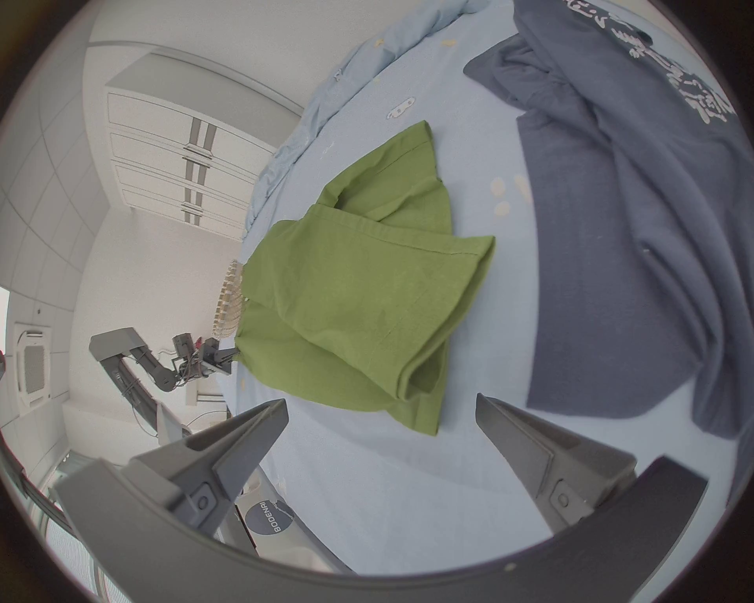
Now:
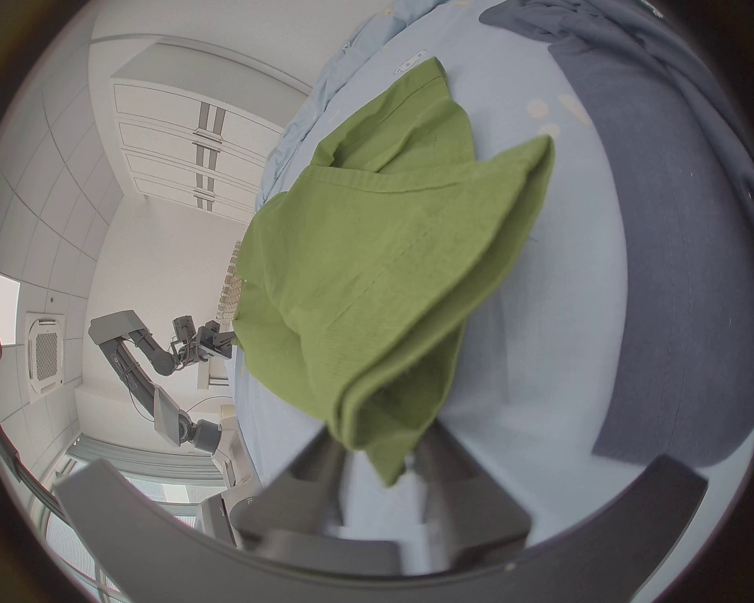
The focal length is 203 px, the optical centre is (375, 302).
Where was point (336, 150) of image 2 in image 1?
[341, 193]
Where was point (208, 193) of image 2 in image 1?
[197, 208]
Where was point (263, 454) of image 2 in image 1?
[278, 458]
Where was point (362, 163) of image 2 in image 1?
[365, 209]
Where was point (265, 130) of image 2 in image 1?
[255, 147]
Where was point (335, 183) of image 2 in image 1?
[343, 226]
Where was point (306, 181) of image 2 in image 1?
[316, 220]
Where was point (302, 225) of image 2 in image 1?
[315, 259]
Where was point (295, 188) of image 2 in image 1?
[305, 223]
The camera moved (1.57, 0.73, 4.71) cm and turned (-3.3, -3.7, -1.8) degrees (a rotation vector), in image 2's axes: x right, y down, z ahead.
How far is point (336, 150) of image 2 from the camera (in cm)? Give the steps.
Match in image 1: (341, 193)
Lens distortion: too large to triangulate
Depth by eye: about 16.8 cm
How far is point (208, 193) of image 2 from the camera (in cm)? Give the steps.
Match in image 1: (197, 208)
Lens distortion: too large to triangulate
Depth by eye: about 151.6 cm
